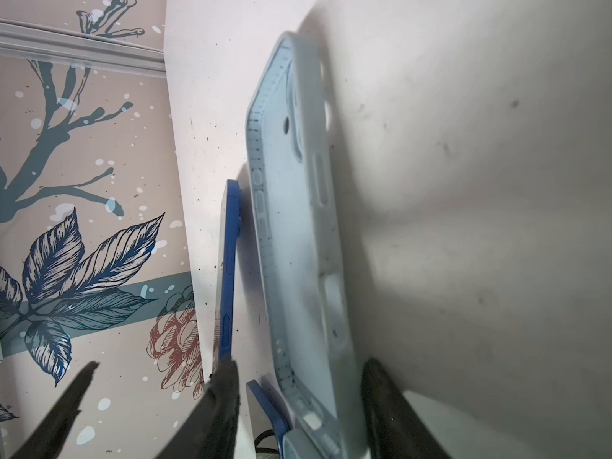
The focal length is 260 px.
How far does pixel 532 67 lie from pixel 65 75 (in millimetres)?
750

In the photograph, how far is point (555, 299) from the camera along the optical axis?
51 millimetres

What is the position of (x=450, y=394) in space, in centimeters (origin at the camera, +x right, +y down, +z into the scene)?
(4.0, 4.2, 7.2)

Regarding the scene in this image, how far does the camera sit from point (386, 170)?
0.260 feet

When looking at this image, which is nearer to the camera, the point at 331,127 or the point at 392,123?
the point at 392,123

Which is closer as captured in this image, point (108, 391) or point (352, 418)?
point (352, 418)

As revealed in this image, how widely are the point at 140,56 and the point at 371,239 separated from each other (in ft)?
2.281

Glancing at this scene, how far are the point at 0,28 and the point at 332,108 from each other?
708 mm

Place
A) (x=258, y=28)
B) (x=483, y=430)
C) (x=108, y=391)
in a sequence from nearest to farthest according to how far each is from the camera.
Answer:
(x=483, y=430) → (x=258, y=28) → (x=108, y=391)

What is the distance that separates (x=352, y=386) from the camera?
0.094 metres

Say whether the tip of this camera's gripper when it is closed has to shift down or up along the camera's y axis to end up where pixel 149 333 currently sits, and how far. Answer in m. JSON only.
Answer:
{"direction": "down", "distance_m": 0.179}

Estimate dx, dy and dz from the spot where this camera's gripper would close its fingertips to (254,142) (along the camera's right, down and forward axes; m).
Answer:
(-0.029, -0.098, 0.059)

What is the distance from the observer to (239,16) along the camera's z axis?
16.1cm

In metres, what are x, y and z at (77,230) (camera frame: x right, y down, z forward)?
(-0.475, 0.002, 0.529)

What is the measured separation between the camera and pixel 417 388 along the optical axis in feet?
0.268

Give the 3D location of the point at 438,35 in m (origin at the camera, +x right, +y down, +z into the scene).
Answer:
(0.031, -0.043, 0.060)

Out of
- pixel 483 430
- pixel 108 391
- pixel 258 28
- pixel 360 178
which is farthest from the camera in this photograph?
pixel 108 391

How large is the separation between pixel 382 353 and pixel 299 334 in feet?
0.189

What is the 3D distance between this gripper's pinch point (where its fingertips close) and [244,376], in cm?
19.9

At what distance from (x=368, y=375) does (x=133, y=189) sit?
649mm

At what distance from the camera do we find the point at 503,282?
5.8 centimetres

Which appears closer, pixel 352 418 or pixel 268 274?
pixel 352 418

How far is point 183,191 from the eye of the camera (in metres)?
0.527

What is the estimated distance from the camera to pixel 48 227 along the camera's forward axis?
0.506 m

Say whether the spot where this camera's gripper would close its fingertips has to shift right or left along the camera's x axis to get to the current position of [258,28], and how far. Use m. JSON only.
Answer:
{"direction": "left", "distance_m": 0.024}

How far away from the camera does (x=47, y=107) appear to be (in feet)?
1.636

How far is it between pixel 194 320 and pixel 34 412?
1.037ft
